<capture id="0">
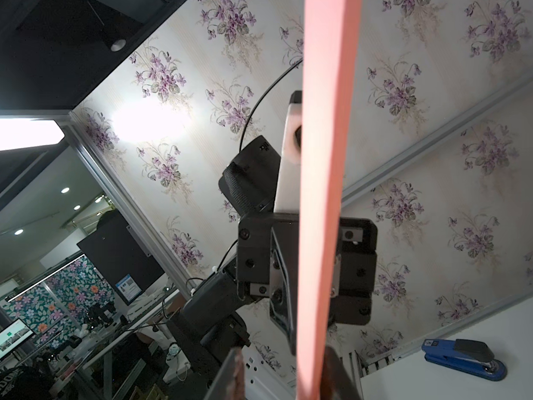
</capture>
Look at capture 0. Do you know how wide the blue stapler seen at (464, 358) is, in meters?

around 0.069m

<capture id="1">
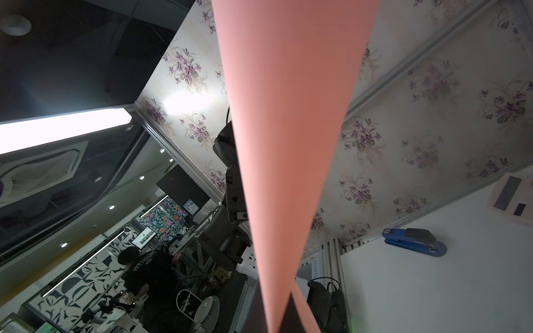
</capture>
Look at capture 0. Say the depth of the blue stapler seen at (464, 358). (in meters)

around 0.584m

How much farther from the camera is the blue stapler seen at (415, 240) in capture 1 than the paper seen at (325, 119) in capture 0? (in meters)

0.448m

